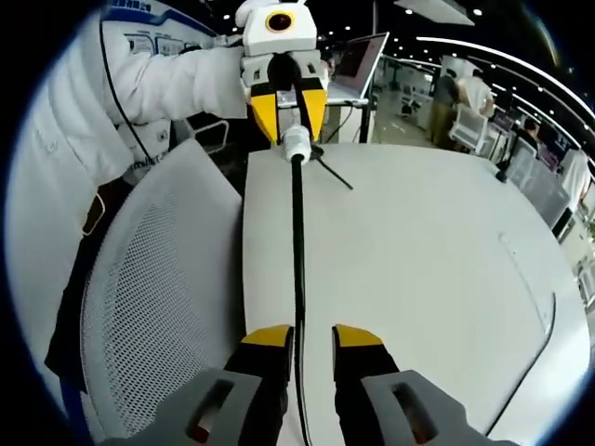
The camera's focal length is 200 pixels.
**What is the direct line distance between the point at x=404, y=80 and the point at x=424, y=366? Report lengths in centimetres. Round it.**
534 cm

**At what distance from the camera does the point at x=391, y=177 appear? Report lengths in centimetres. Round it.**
44 cm

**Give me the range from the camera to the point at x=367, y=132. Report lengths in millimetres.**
677 mm

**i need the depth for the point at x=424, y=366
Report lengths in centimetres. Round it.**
17 cm

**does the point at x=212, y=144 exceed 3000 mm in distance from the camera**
No

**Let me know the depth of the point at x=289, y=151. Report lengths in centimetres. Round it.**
12 cm

